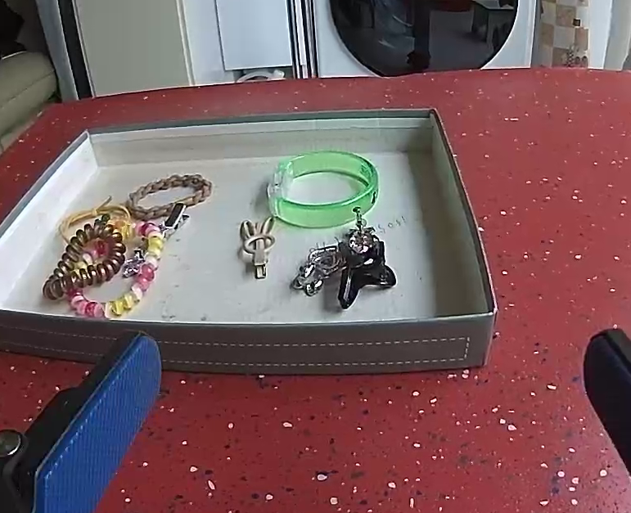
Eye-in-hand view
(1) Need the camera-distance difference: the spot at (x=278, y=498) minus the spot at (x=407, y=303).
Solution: -0.069 m
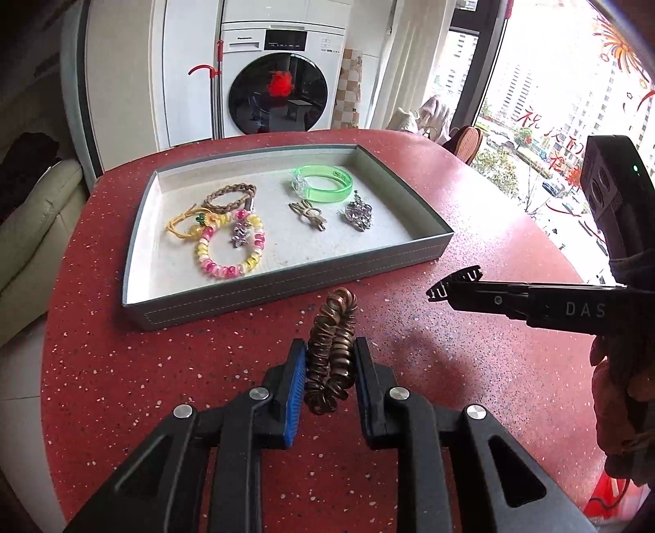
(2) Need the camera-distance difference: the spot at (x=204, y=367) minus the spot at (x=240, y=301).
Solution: -0.024 m
